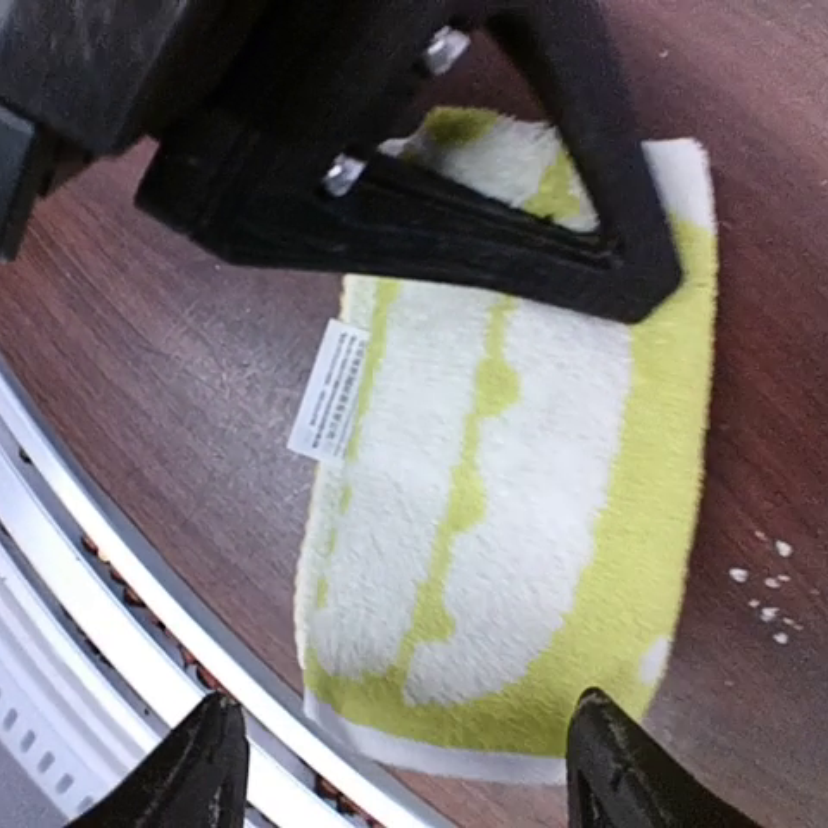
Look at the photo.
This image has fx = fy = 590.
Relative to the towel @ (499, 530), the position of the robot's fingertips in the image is lower.
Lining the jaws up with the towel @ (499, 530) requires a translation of 1.6 centimeters right and 2.8 centimeters up.
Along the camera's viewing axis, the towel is 10.0 centimeters out.
